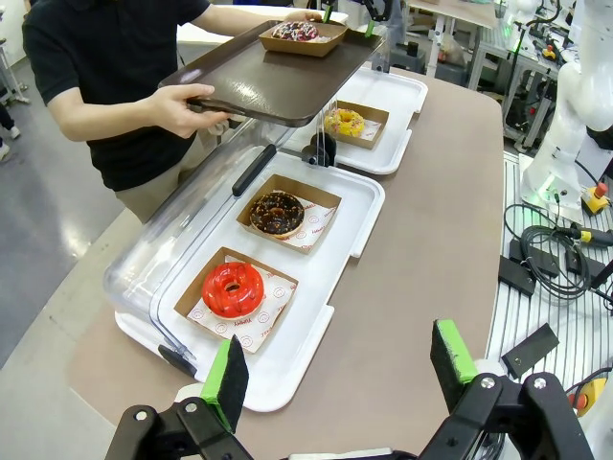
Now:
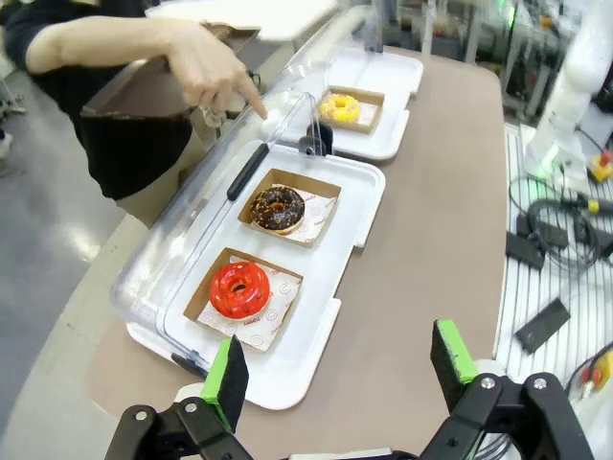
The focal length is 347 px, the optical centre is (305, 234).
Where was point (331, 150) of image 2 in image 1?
[334, 162]
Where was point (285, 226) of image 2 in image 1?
[284, 231]
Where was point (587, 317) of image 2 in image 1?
[575, 345]
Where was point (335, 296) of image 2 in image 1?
[329, 303]
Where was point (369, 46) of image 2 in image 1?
[376, 66]
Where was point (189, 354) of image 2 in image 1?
[177, 347]
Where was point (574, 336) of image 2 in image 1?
[560, 363]
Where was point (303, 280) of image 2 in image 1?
[297, 285]
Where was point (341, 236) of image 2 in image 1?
[338, 245]
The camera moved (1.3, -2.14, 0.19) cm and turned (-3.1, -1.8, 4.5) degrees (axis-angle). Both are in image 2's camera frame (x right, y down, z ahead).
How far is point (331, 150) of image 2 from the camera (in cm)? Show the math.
Match in image 1: (334, 162)
Lens distortion: small
With the camera's turn undone = (334, 162) rotated by (3.1, 1.8, -4.5) degrees = (339, 139)
Shift in y = 139 - 150 = -11 px
Pixels from centre = 139 - 234 = -95 px
Depth = (focal length · move down - pixels from centre · move ahead) / shift = (347 · (-2.14) - (-95) · 0.19) / (-11) = (-742.58 - (-18.05)) / (-11) = -724.53 / (-11) = 65.9 cm
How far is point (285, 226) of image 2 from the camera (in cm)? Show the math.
Match in image 1: (284, 231)
Lens distortion: small
With the camera's turn undone = (284, 231) rotated by (3.1, 1.8, -4.5) degrees = (294, 213)
Shift in y = 213 - 226 = -13 px
Pixels from centre = 213 - 234 = -21 px
Depth = (focal length · move down - pixels from centre · move ahead) / shift = (347 · (-2.14) - (-21) · 0.19) / (-13) = (-742.58 - (-3.99)) / (-13) = -738.59 / (-13) = 56.8 cm
